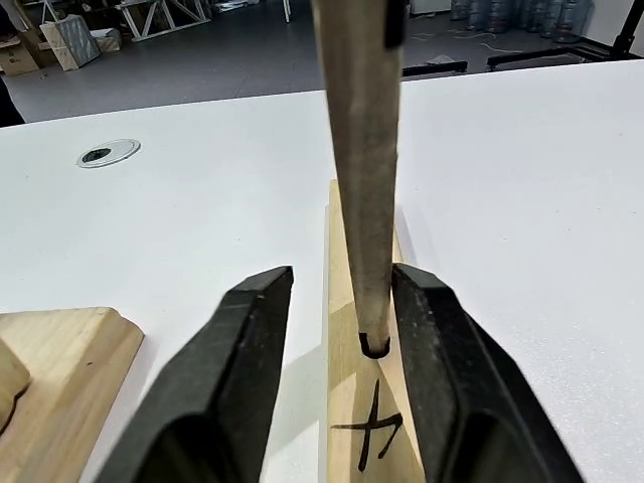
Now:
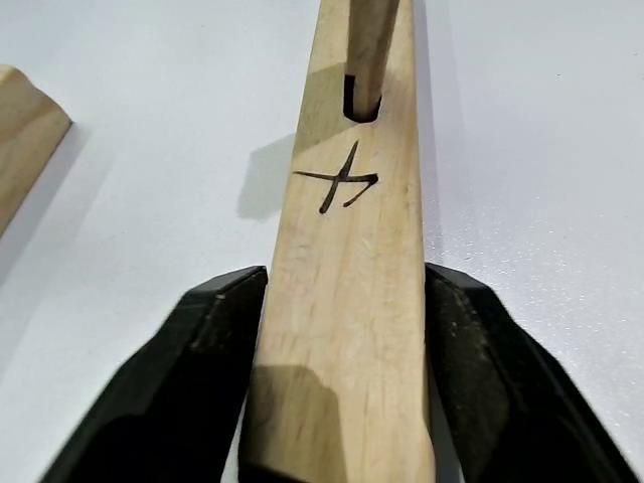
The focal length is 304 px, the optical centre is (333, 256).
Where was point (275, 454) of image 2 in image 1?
out of view
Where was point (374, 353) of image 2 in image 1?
out of view
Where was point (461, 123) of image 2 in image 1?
hidden
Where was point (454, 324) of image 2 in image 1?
on the gripper
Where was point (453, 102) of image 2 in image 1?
hidden
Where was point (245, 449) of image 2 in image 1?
out of view
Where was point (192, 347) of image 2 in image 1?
on the gripper
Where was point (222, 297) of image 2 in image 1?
on the gripper
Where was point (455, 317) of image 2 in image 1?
on the gripper
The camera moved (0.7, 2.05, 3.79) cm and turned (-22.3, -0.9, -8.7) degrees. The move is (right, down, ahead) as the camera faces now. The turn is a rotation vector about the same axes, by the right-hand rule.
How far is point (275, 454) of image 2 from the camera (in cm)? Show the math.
Same point in image 1: out of view, so can't triangulate
Depth by eye ≈ 6.6 cm
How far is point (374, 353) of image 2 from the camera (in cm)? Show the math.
Same point in image 1: out of view, so can't triangulate
Depth by eye ≈ 7.4 cm
